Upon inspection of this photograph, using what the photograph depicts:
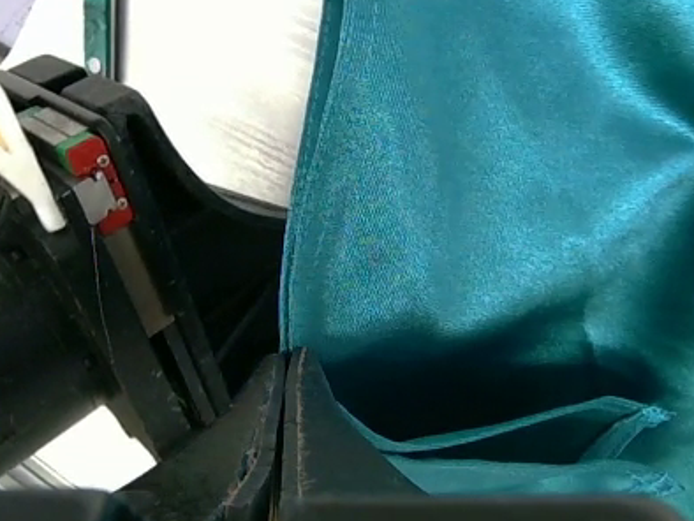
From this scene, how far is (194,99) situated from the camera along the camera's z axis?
0.870 ft

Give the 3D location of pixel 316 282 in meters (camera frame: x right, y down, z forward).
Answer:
(-0.008, 0.006, 0.182)

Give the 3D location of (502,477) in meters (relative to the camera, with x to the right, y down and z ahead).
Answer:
(0.045, 0.063, 0.201)

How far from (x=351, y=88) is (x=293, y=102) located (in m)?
0.077

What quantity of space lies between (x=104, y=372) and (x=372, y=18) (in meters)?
0.106

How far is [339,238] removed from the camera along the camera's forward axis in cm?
18.2

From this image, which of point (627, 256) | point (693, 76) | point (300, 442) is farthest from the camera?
point (627, 256)

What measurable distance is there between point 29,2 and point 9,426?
8.8 centimetres

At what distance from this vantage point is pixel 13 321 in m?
0.141

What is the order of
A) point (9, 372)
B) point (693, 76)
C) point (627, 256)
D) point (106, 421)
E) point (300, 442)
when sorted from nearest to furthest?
point (300, 442), point (9, 372), point (693, 76), point (627, 256), point (106, 421)

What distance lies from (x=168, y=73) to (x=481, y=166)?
0.457ft

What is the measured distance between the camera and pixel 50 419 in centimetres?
15.5

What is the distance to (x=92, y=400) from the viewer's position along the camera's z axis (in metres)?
0.162

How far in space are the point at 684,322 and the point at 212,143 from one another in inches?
6.87

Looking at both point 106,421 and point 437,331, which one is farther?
point 106,421

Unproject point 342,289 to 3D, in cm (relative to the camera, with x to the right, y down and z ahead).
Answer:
(-0.1, 0.8, 18.4)

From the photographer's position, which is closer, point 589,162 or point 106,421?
point 589,162

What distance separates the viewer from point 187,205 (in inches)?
6.49

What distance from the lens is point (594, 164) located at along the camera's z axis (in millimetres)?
191

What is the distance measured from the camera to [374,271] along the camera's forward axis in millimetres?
185

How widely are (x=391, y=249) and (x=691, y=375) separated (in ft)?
0.326

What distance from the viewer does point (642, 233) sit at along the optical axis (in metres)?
0.198

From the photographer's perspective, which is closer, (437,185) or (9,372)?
(9,372)
